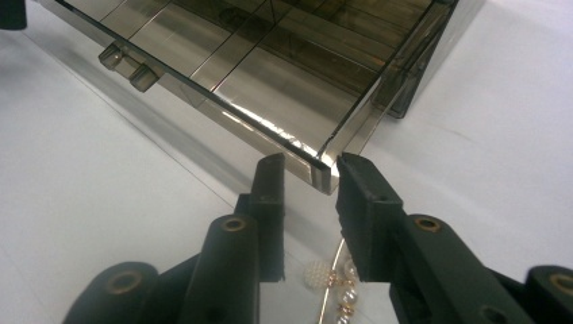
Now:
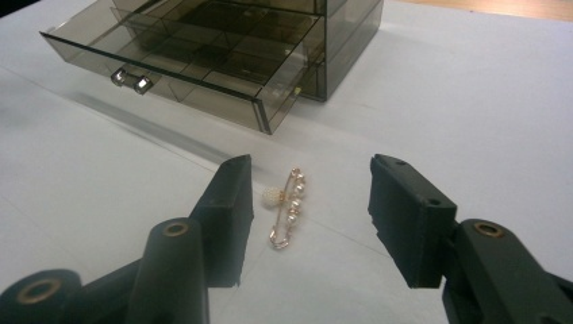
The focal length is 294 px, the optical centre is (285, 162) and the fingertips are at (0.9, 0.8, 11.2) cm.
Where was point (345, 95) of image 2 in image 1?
[429, 109]
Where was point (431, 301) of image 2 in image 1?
out of view
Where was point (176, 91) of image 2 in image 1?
[189, 95]
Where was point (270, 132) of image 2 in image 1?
[329, 193]
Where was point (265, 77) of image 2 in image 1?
[317, 65]
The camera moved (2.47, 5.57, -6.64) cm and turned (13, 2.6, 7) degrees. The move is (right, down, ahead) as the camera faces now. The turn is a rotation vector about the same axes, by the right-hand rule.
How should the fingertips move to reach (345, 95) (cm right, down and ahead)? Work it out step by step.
In image 1: (429, 109)
Lens distortion: small
Without the rotation = (429, 109) rotated by (-13, -2.6, -7) degrees = (407, 161)
Parallax in y = 161 − 95 = 66 px
Pixels from centre = 161 − 162 = -1 px
Depth = (focal length × move down − pixels from centre × move ahead) / parallax = (294 × 5.57 − (-1) × (-6.64)) / 66 = (1637.58 − 6.64) / 66 = 1630.94 / 66 = 24.7 cm
Right of the camera = (x − centre x) × depth / focal length = (345 − 285) × 24.7 / 294 = 5.0 cm
Down from the camera = (y − centre y) × depth / focal length = (95 − 162) × 24.7 / 294 = -5.6 cm
Offset = (right, down, depth) − fingertips = (5.0, -5.6, 24.7) − (0.9, 0.8, 11.2) = (4.1, -6.4, 13.5) cm
Between the fingers? no
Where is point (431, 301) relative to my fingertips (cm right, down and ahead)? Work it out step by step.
In image 1: out of view, so can't triangulate
Depth by eye ≈ 14.2 cm
Right of the camera ≈ 7.2 cm
Down from the camera ≈ 6.8 cm
Offset = (right, down, depth) − fingertips = (7.2, 6.8, 14.2) − (0.9, 0.8, 11.2) = (6.3, 6.0, 3.0) cm
Between the fingers? no
